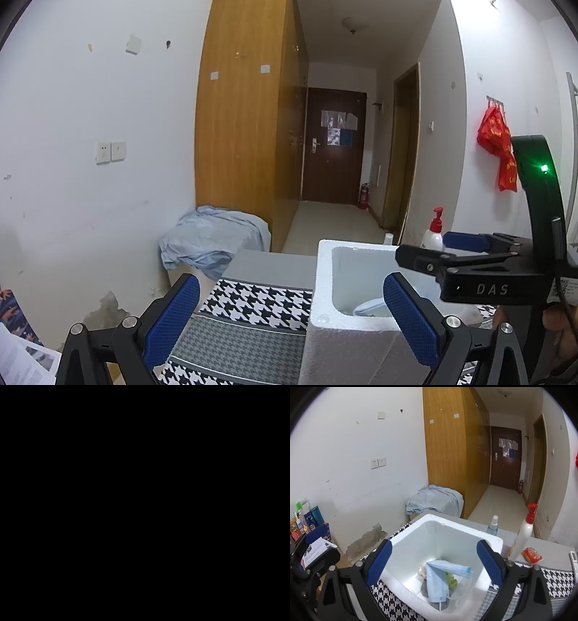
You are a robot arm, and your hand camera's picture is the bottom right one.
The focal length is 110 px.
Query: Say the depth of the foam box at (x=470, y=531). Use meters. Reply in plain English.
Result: The range from the camera to the foam box at (x=470, y=531) is 0.20 m.
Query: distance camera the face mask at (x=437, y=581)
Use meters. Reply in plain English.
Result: Measured from the camera, the face mask at (x=437, y=581) is 0.19 m away.
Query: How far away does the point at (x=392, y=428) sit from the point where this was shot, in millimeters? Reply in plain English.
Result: The estimated depth of the point at (x=392, y=428) from the camera is 880 mm.
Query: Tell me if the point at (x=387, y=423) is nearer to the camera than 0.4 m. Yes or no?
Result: No
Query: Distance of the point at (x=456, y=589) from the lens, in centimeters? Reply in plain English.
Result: From the viewpoint of this photo, the point at (x=456, y=589) is 21 cm away.
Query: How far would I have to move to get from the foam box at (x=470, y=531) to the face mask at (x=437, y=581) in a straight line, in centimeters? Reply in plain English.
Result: The direct distance between the foam box at (x=470, y=531) and the face mask at (x=437, y=581) works out to 12 cm.
